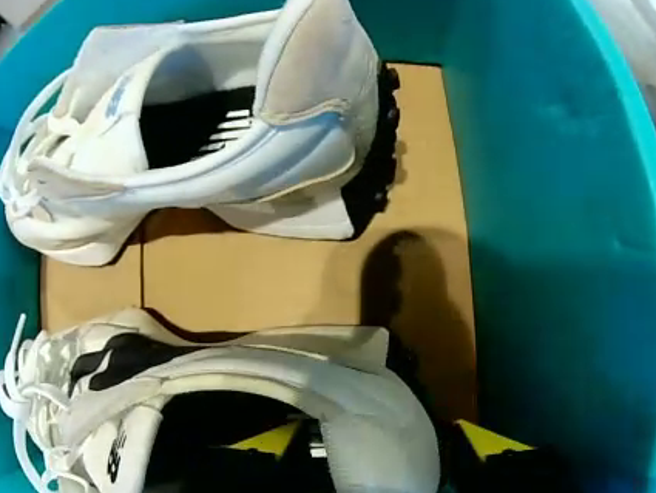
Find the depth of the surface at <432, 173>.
18.5 centimetres.
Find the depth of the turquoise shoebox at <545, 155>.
8.8 centimetres.
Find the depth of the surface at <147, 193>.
10.6 centimetres.
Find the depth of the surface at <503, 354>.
13.2 centimetres.
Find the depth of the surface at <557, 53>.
6.9 centimetres.
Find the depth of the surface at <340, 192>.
14.9 centimetres.
